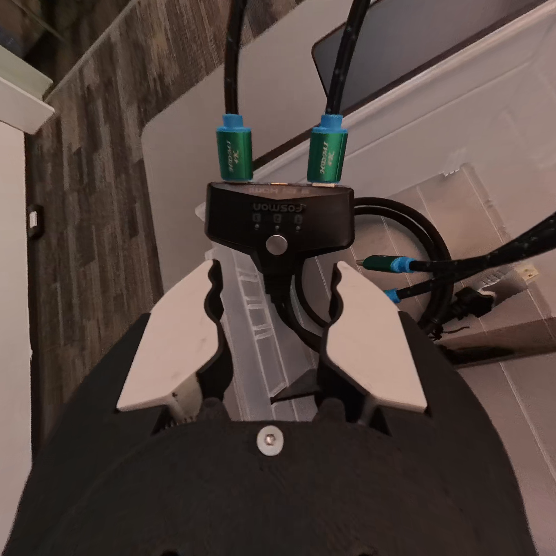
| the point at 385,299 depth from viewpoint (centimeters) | 9.7 |
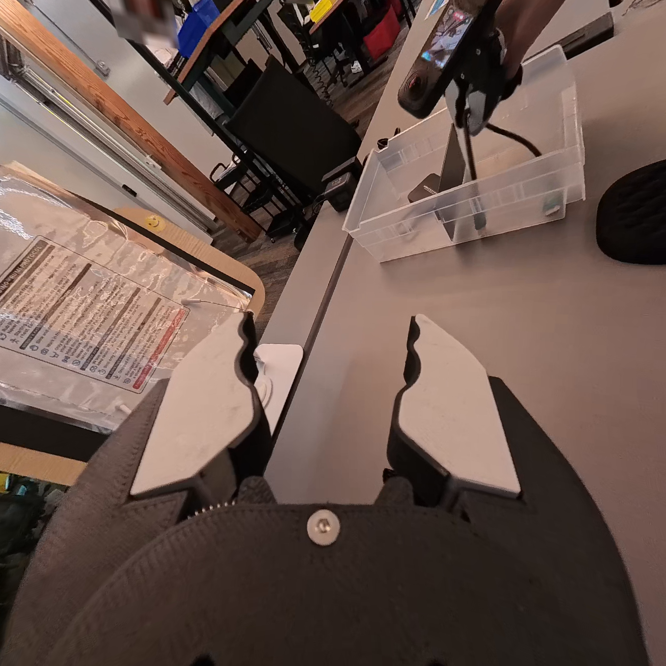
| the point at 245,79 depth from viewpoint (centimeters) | 244.4 |
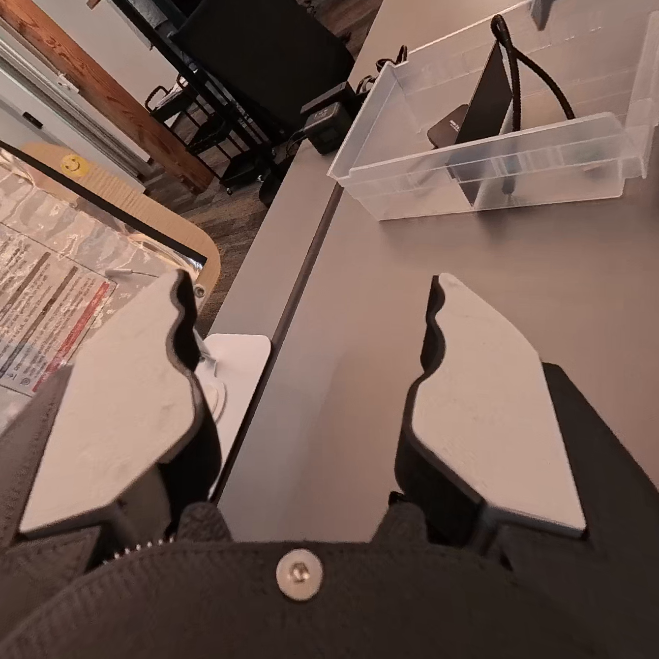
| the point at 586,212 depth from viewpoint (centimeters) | 37.1 |
